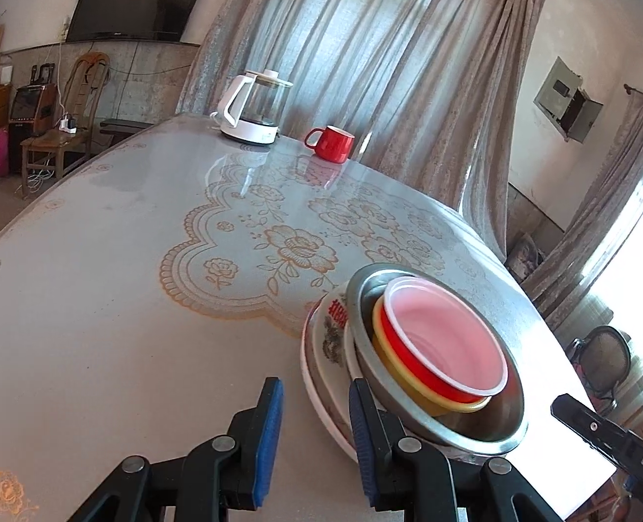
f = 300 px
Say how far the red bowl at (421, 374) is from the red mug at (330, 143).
69.4 cm
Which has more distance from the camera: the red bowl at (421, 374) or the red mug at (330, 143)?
The red mug
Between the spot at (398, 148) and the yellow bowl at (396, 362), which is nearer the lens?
The yellow bowl at (396, 362)
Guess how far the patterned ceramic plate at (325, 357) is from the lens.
18.1 cm
